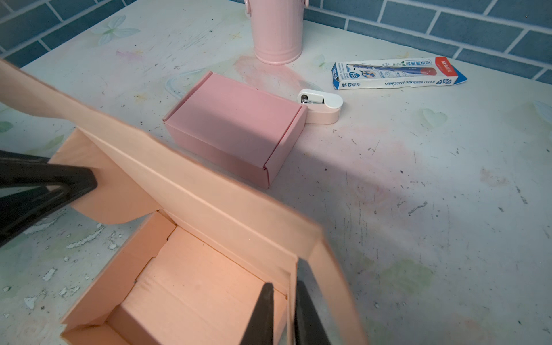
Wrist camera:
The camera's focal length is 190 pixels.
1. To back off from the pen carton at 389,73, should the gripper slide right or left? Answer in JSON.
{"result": "left"}
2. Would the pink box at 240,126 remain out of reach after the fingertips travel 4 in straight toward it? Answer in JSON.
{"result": true}
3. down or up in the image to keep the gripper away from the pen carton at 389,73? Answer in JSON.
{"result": "down"}
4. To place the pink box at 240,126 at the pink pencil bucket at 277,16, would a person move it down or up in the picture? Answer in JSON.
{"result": "up"}
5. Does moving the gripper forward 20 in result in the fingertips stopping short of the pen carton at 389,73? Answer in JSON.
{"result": false}
